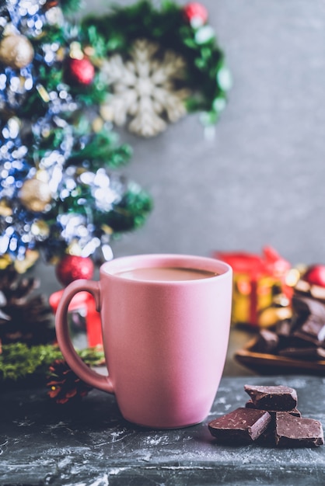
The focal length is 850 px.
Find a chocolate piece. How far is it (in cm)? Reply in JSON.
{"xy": [239, 426], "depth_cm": 52.7}
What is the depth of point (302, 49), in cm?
92.5
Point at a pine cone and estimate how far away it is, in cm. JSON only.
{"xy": [65, 383], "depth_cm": 59.0}
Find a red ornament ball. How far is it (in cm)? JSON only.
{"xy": [74, 269], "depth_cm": 73.3}
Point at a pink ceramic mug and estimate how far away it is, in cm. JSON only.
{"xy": [158, 335], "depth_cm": 53.1}
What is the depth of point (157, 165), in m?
0.946
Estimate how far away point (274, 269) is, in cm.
79.9
